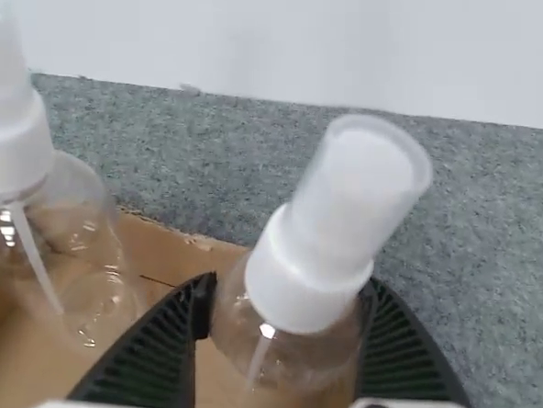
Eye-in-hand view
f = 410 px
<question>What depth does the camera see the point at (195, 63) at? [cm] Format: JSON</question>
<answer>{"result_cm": 39.3}</answer>
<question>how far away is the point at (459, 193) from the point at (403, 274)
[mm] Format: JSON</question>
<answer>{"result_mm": 105}</answer>
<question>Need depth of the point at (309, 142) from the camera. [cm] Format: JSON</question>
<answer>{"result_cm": 40.0}</answer>
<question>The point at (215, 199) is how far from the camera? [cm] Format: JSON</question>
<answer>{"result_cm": 35.1}</answer>
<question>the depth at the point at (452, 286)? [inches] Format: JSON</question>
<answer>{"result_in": 12.4}</answer>
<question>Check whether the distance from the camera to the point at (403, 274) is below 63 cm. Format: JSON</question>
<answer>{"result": true}</answer>
